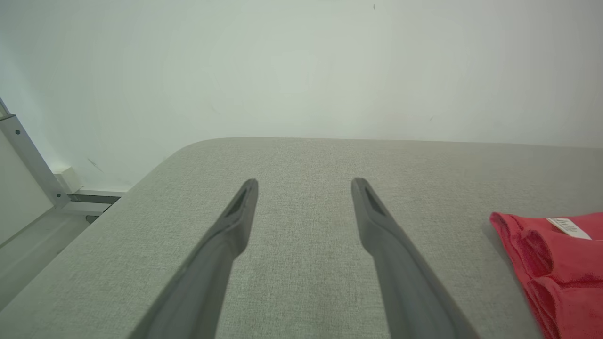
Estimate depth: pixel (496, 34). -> Approximately 49.6 cm.
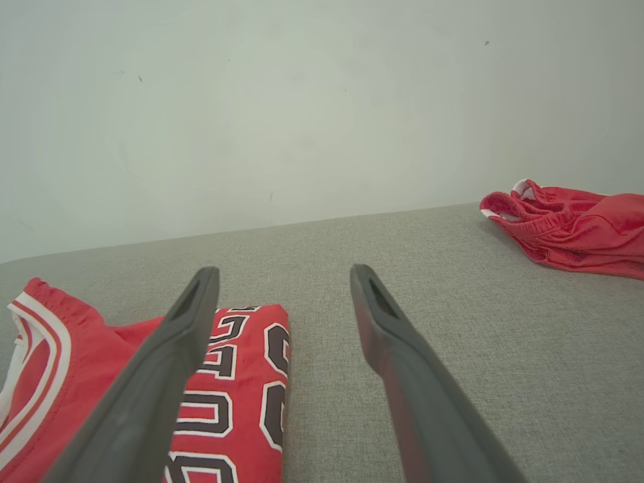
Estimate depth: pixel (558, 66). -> Approximately 55.7 cm.
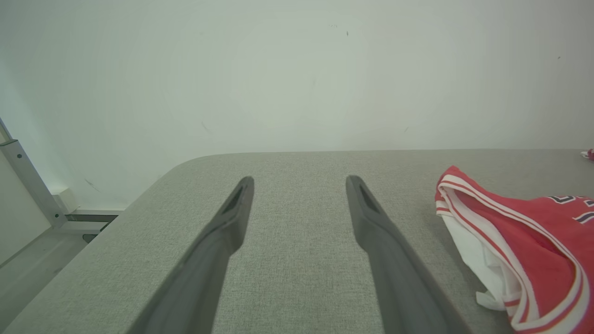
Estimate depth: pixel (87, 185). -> Approximately 78.7 cm.
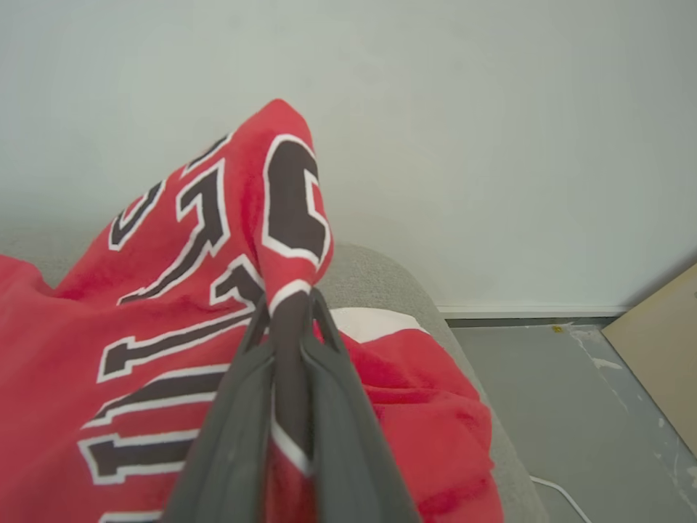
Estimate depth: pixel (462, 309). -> Approximately 69.1 cm.
